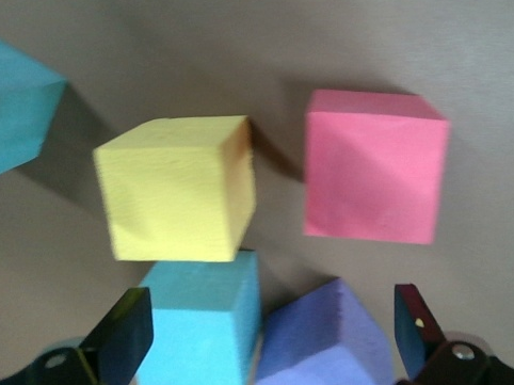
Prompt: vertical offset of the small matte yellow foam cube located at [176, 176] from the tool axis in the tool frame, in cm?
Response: The up/down offset of the small matte yellow foam cube located at [176, 176] from the tool axis, in the end effector's frame, is 4.0 cm up.

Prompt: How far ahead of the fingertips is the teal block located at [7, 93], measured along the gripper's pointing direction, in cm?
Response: 4.9 cm from the fingertips.

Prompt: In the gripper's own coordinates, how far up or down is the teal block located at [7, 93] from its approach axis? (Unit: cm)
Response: For the arm to point straight at the teal block located at [7, 93], its up/down shift in the end effector's frame is 7.8 cm up.

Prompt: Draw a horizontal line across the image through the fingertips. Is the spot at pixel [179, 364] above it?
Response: No.

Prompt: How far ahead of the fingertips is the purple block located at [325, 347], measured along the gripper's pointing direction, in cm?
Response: 4.8 cm from the fingertips.

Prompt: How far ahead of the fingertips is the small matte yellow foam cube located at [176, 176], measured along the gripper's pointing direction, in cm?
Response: 2.9 cm from the fingertips.

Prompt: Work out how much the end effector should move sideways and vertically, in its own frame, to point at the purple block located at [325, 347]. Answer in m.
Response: The alignment correction needed for the purple block located at [325, 347] in the gripper's own frame is 0.024 m to the right and 0.056 m down.

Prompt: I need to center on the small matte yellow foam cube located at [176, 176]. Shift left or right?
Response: The small matte yellow foam cube located at [176, 176]? left.

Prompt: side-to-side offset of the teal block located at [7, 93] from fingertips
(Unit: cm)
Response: 13.4 cm to the left to line up with the teal block located at [7, 93].

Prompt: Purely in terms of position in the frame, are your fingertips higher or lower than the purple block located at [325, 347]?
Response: The fingertips are higher in the frame.

